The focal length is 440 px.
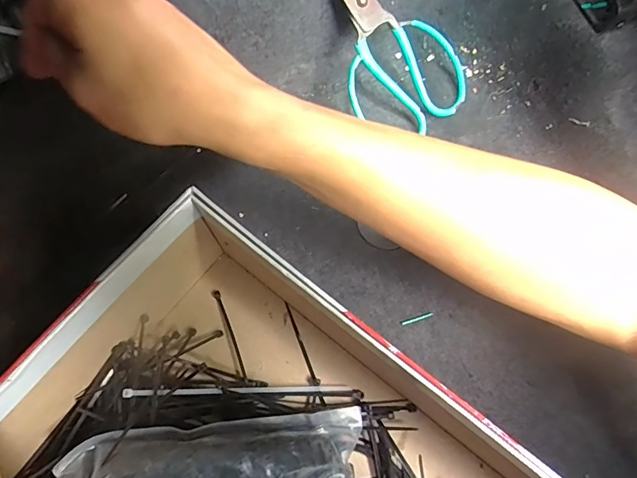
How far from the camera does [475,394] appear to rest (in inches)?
12.44

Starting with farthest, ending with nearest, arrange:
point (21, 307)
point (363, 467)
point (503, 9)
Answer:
point (503, 9)
point (21, 307)
point (363, 467)

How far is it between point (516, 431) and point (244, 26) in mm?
356

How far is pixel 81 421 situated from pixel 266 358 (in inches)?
4.81

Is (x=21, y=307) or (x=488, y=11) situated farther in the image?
(x=488, y=11)

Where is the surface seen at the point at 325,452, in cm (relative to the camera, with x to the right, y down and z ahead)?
(0.4, 12.8, 26.5)

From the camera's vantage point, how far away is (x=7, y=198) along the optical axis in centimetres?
30.4

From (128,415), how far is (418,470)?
0.19 m

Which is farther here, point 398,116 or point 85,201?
point 398,116

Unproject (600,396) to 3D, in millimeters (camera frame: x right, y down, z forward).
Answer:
(203, 114, 317)

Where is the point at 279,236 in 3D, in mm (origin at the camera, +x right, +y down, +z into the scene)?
(-31, -2, 345)

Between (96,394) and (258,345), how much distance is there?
10.8 centimetres

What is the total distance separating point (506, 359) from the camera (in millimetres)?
326

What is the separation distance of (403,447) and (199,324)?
163mm

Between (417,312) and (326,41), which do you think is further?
(326,41)

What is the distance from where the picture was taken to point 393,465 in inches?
11.13

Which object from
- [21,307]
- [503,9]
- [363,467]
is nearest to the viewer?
[363,467]

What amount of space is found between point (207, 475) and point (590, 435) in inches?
10.25

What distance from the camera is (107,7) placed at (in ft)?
0.62

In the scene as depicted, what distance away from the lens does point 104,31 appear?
0.609 feet

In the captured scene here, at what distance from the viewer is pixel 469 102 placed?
1.291ft

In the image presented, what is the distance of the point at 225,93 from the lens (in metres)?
0.19

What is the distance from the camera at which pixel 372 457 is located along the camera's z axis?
288 millimetres
